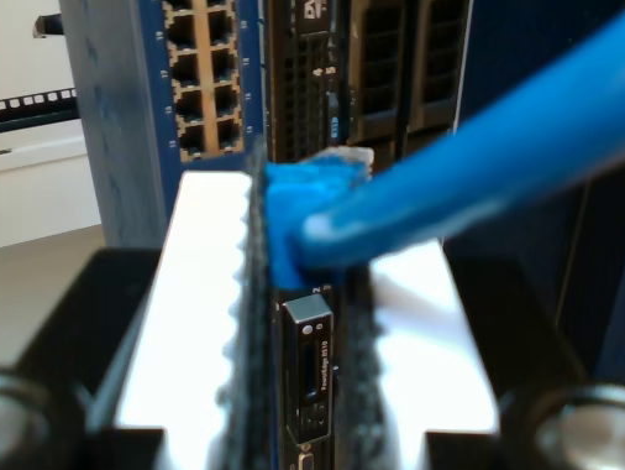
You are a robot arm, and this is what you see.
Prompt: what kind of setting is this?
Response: it looks like a spot with rack-style computer and network equipment.

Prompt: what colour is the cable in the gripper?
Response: the cable is blue.

Prompt: What is the Euclidean distance between the spot at [255, 36] and the spot @ [201, 41] in millimeters?
Response: about 21 mm

Prompt: What's the depth of the spot @ [201, 41] in this frame in millimeters?
Response: about 281 mm

Prompt: Which is further off, the spot at [497, 297] or the spot at [255, 36]?
Response: the spot at [255, 36]

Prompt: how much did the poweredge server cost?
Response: i can't tell its price from the photo.

Prompt: What distance separates the spot at [143, 52] from the camera in millimeters?
Response: about 274 mm

